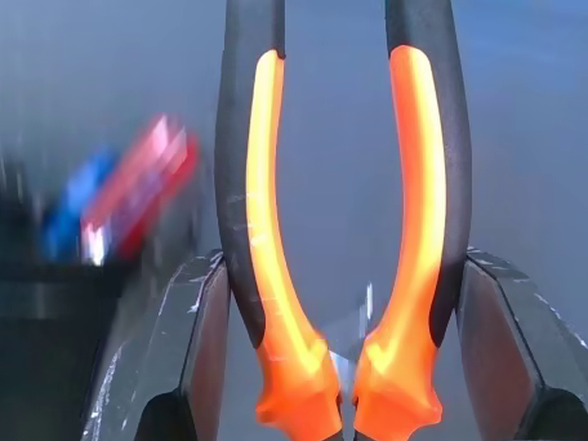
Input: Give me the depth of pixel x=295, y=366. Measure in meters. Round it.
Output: Its depth is about 0.12 m.
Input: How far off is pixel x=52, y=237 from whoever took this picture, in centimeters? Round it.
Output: The camera is 23 cm from pixel x=52, y=237.
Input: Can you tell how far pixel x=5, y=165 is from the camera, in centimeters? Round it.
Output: Roughly 32 cm.
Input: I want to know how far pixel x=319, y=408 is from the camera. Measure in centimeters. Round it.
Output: About 12 cm.
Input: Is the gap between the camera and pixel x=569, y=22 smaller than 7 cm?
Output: no
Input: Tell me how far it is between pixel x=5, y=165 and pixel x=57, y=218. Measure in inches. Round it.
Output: Estimated: 4 in.
